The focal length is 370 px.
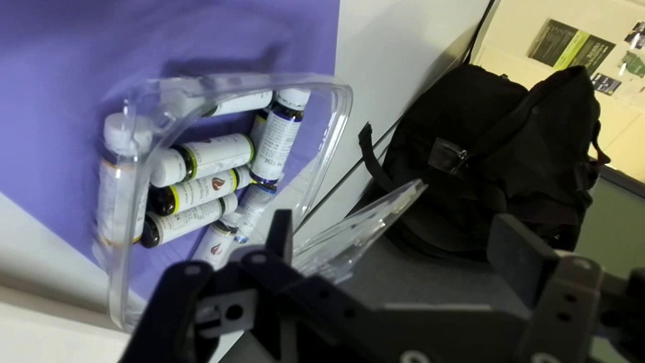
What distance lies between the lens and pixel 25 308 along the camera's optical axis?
0.625 feet

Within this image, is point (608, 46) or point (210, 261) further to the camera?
point (608, 46)

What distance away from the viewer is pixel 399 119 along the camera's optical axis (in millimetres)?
688

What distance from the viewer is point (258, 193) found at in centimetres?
33.7

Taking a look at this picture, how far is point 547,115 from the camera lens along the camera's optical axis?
68.6cm

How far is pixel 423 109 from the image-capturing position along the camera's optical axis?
2.251 ft

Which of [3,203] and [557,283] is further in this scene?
[3,203]

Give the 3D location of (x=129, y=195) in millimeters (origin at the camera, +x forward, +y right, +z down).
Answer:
(196, -103, 7)

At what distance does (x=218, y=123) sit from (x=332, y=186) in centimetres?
33.5

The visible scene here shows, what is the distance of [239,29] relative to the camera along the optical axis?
0.768 feet

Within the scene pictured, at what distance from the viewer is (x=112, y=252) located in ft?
0.715

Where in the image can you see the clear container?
(330, 138)

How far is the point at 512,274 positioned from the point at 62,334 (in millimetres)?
277

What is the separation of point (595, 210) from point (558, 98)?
161.2cm

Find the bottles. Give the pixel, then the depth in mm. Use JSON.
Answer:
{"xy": [206, 190], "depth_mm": 253}

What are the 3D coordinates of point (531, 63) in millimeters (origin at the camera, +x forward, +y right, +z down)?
(4648, 2607, -1511)

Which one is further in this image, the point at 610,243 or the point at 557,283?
the point at 610,243

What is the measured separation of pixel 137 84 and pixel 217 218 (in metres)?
0.121

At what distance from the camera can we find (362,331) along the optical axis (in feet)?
0.255
